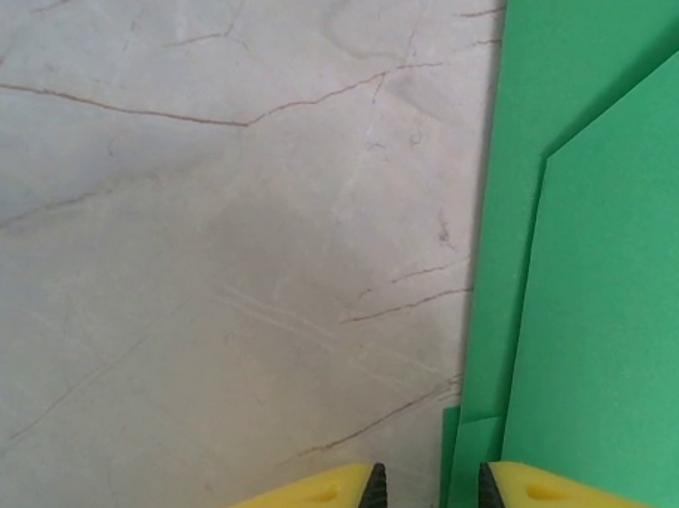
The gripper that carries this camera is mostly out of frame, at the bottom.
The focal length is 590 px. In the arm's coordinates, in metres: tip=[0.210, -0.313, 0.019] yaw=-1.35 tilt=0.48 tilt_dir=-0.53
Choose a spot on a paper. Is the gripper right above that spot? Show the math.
Paper: pixel (673, 254)
Going straight down, the gripper lands at: (424, 481)
Offset right in the picture ≈ 0.039 m
Offset up in the picture ≈ 0.036 m
Picture right, in the arm's axes = (cos(yaw), sin(yaw)) = (cos(-1.35), sin(-1.35)) = (0.219, -0.976)
Picture up, in the arm's axes = (-sin(yaw), cos(yaw)) = (0.976, 0.219)
Move = offset right · picture right + offset up · picture up = 0.039 · (0.219, -0.976) + 0.036 · (0.976, 0.219) = (0.044, -0.030) m
New position = tip + move = (0.210, -0.313) + (0.044, -0.030) = (0.254, -0.343) m
Distance to move = √(0.044² + (-0.030)²) = 0.053 m
Lined up (within 0.02 m)? 0.053 ≥ 0.02, so no
